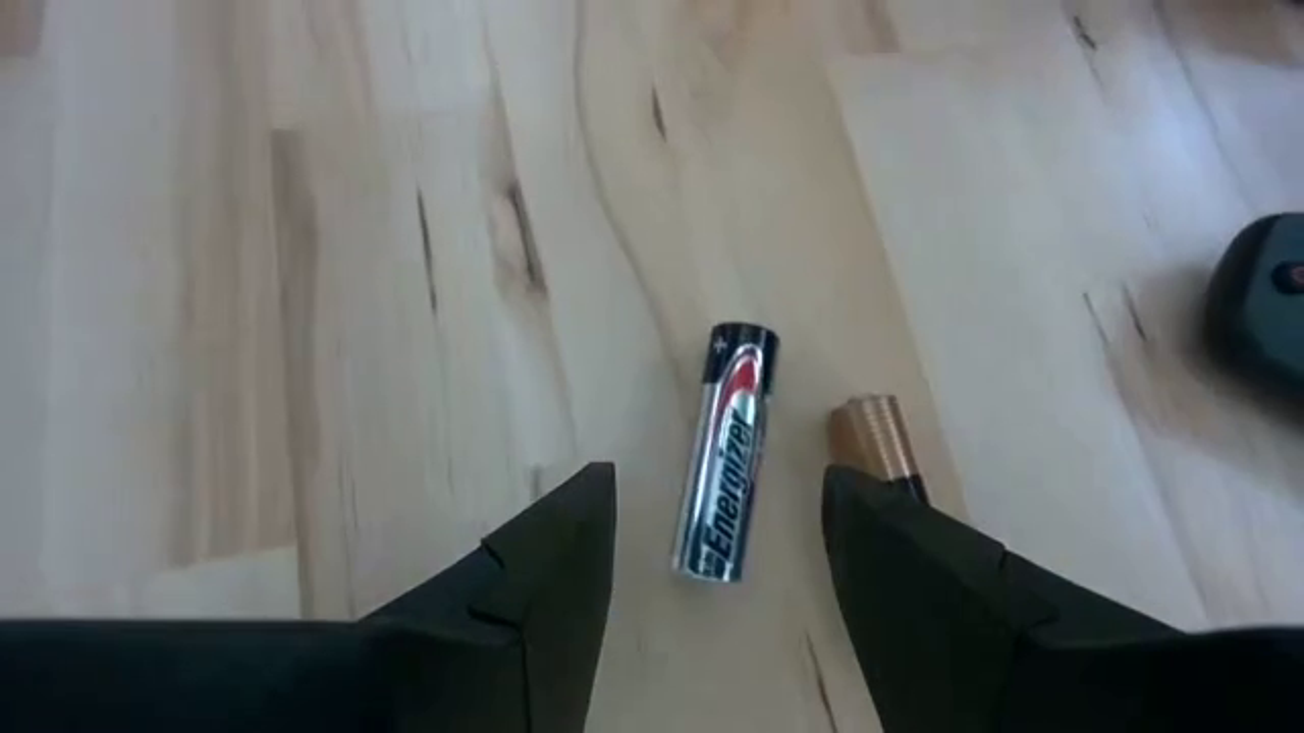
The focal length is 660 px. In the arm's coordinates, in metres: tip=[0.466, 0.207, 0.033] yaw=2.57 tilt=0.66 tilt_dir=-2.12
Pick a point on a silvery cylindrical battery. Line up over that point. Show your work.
Silvery cylindrical battery: at (714, 516)
Where the gripper would land: (714, 497)
Error right in the image ~ 0.000 m
Error up in the image ~ -0.004 m
Image right, in the arm's axes = (cos(yaw), sin(yaw)) = (cos(2.57), sin(2.57)) = (-0.841, 0.541)
Image up, in the arm's axes = (-sin(yaw), cos(yaw)) = (-0.541, -0.841)
Move = error right * image right + error up * image up = 0.000 * (-0.841, 0.541) + (-0.004) * (-0.541, -0.841) = (0.002, 0.003) m
Target = tip + move = (0.466, 0.207) + (0.002, 0.003) = (0.468, 0.210) m
Length of the move = sqrt(0.002**2 + 0.003**2) = 0.004 m
Lined up to begin with (within 0.02 m)? 0.004 < 0.02, so yes
